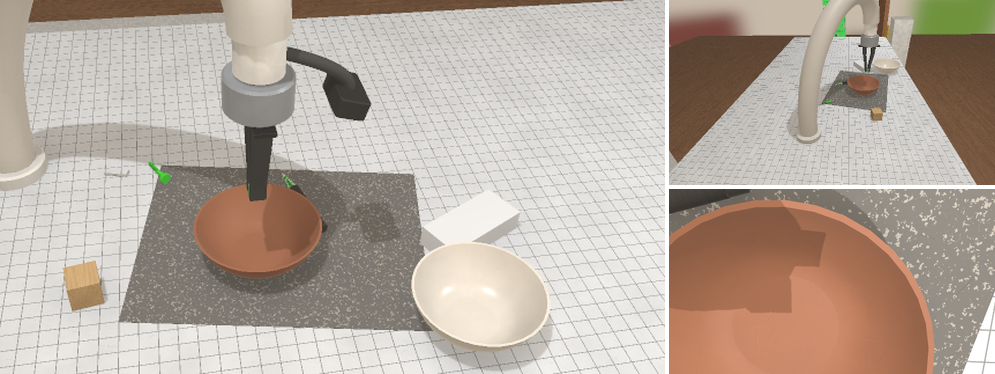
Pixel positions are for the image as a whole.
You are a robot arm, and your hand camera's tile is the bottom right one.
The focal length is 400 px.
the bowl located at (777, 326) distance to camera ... 23.9 cm
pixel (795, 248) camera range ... 22.0 cm
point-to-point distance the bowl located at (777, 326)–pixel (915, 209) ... 10.6 cm
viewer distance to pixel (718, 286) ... 22.7 cm
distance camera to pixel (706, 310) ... 23.0 cm
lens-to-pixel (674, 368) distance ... 22.1 cm
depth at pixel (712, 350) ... 23.8 cm
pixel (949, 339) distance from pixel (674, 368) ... 16.6 cm
